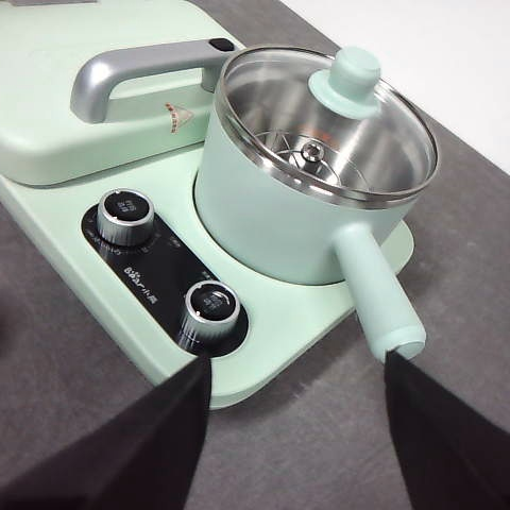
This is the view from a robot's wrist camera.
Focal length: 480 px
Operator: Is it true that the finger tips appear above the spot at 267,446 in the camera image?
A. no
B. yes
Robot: B
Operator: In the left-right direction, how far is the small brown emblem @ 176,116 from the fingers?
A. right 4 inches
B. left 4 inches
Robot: B
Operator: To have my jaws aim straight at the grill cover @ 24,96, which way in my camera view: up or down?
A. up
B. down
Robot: A
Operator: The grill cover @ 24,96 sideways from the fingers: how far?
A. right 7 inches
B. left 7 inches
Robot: B
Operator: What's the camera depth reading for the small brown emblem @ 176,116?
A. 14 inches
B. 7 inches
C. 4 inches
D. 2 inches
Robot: A
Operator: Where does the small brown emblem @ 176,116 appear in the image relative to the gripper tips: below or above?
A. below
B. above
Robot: B
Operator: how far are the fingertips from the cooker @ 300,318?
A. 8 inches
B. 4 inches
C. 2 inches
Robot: A
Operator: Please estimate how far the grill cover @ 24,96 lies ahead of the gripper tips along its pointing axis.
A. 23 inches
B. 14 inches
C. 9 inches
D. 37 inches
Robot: C
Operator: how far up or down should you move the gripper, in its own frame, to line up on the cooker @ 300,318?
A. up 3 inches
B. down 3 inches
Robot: B
